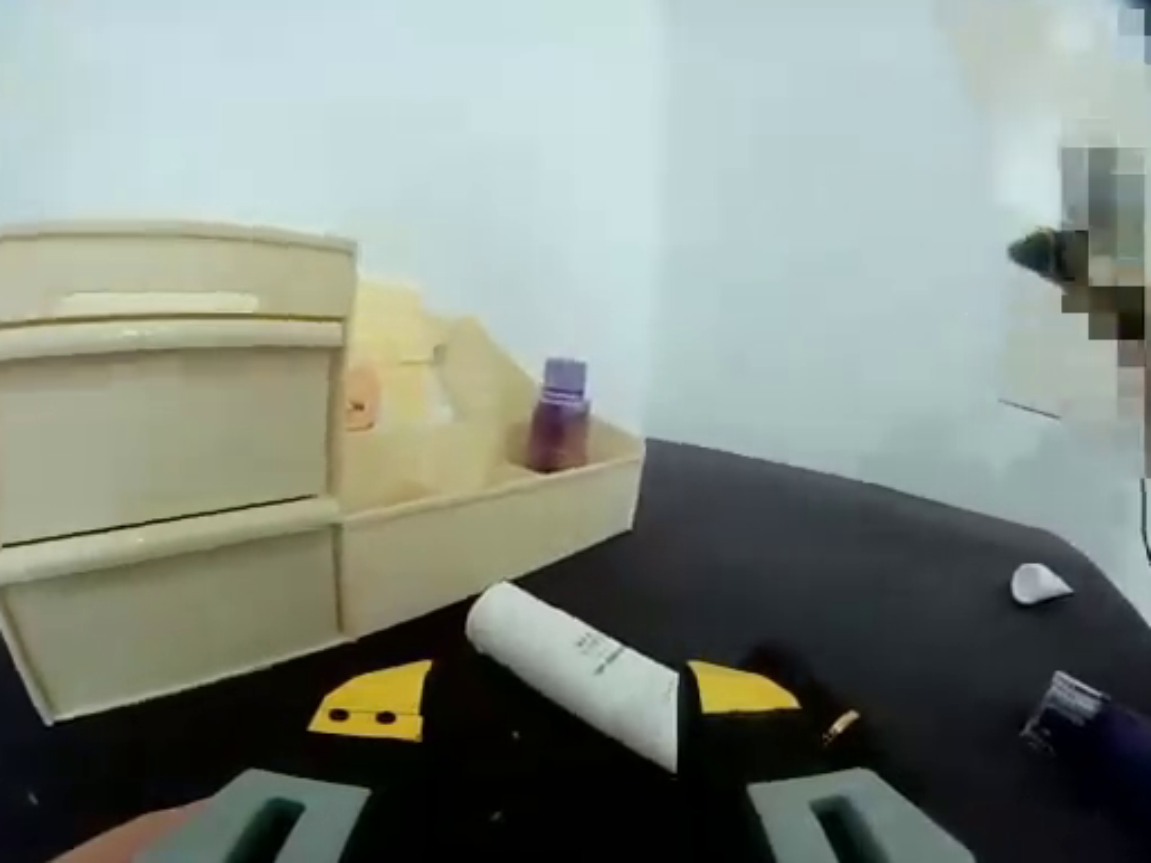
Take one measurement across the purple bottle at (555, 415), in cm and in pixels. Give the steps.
True size ≈ 3.5 cm
Edges: (533, 414), (588, 417)
Size in the image = sqrt((588 - 533)^2 + (417 - 414)^2) = 55 px
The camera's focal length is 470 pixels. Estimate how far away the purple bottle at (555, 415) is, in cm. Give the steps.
Distance from the camera = focal length * true size / size in the image = 470 * 3.5 / 55 = 29.9 cm
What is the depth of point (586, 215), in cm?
54.6
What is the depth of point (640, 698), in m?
0.130
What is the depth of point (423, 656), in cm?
16.4
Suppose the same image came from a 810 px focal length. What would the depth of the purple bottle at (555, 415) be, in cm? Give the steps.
Distance from the camera = focal length * true size / size in the image = 810 * 3.5 / 55 = 51.5 cm
